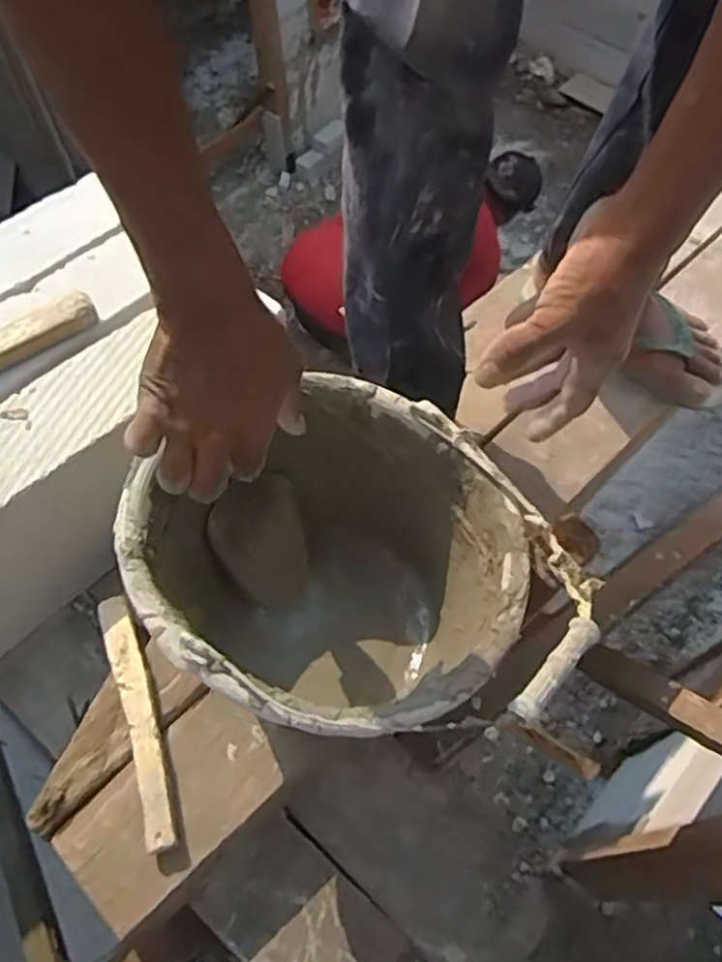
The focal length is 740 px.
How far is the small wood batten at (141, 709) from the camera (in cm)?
65.0
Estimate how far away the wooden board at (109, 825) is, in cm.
63.9
